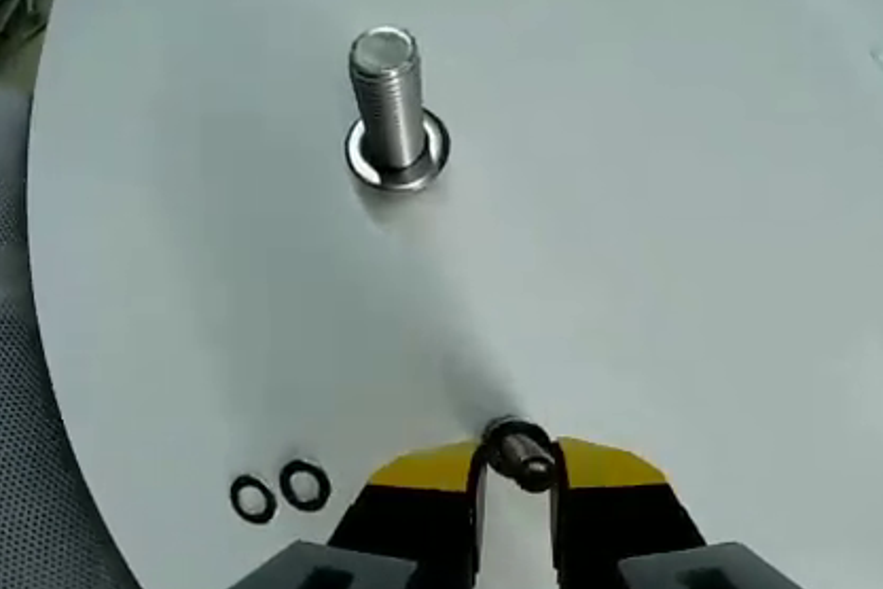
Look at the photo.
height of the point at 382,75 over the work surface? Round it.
around 7 cm

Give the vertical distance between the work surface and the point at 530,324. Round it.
around 0 cm

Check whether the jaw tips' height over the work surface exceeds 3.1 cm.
no

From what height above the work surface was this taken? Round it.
around 16 cm

